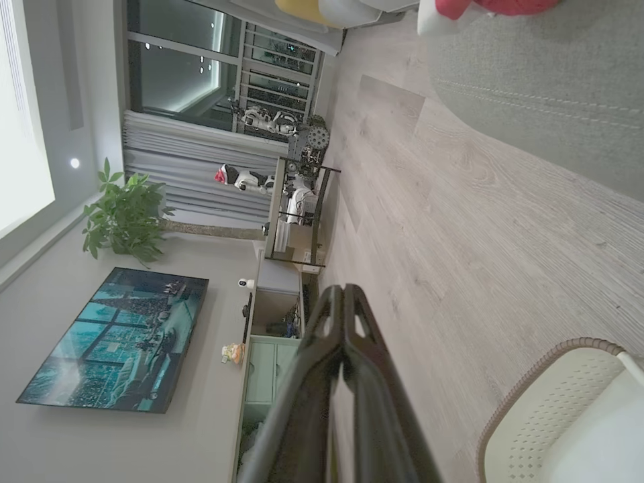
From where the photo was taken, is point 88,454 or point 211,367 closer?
point 88,454

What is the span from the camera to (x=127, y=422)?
5.883 feet

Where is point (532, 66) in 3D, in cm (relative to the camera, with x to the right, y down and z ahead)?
(17.9, -14.9, 27.4)

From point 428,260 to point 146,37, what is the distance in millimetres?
3887

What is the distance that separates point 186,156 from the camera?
369.8cm

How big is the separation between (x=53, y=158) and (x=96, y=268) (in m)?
1.287

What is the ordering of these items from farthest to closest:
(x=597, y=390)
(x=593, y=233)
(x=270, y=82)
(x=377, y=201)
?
1. (x=270, y=82)
2. (x=377, y=201)
3. (x=593, y=233)
4. (x=597, y=390)

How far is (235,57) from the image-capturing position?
356.5cm

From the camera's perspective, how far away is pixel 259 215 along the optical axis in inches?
153.99

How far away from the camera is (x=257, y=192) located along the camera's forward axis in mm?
3820

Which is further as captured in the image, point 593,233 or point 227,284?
point 227,284

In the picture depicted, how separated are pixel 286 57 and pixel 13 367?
342.0 cm

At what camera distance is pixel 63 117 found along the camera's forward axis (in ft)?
10.761

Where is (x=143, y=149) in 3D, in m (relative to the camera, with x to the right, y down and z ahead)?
(-1.895, -0.973, 3.658)

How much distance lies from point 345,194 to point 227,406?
1473mm

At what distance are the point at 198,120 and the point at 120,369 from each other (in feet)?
9.309

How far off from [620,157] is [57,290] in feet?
10.543

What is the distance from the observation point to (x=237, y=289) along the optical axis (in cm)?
280.5

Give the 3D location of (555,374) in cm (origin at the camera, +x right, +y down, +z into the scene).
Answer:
(28.9, 16.5, 39.7)

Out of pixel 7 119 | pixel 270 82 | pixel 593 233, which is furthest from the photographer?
pixel 270 82

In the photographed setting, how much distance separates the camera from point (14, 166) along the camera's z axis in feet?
9.551

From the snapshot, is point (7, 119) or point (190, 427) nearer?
point (190, 427)

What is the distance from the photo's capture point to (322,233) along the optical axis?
9.356ft
